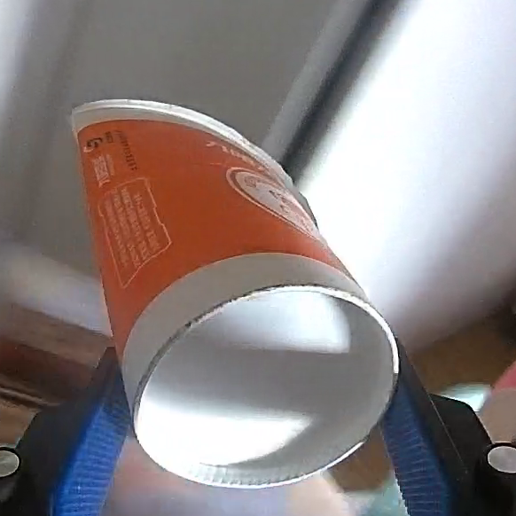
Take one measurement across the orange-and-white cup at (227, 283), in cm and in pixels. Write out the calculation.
Physical size ~ 4.6 cm
Opposite edges: (108, 310), (338, 260)
Size in the image = sqrt((338 - 108)**2 + (310 - 260)**2) = 235 px
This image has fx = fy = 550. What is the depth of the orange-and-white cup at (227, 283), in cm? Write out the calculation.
Distance from the camera = focal length * physical size / size in the image = 550 * 4.6 / 235 = 10.8 cm
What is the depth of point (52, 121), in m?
1.012
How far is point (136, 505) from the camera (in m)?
0.226
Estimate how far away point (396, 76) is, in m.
0.534
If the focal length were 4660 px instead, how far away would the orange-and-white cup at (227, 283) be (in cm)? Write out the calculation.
Distance from the camera = focal length * physical size / size in the image = 4660 * 4.6 / 235 = 91.2 cm
